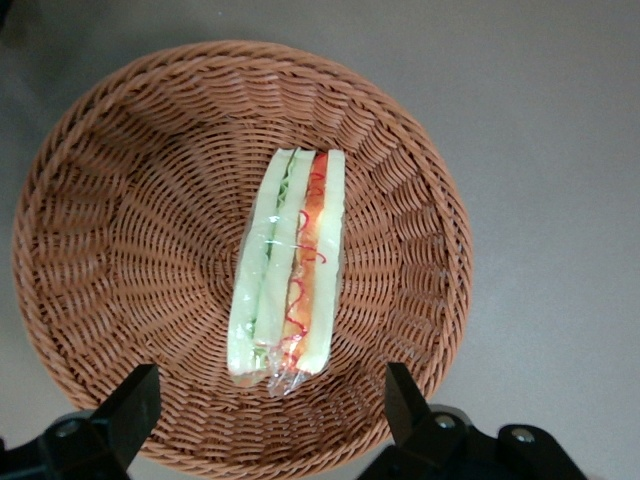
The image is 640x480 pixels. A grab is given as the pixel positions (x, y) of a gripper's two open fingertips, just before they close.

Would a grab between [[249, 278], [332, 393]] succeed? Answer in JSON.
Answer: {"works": false, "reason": "slips"}

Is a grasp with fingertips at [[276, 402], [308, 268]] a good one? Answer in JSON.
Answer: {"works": false, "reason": "slips"}

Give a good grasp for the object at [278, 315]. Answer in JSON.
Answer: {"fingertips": [[216, 288], [355, 302]]}

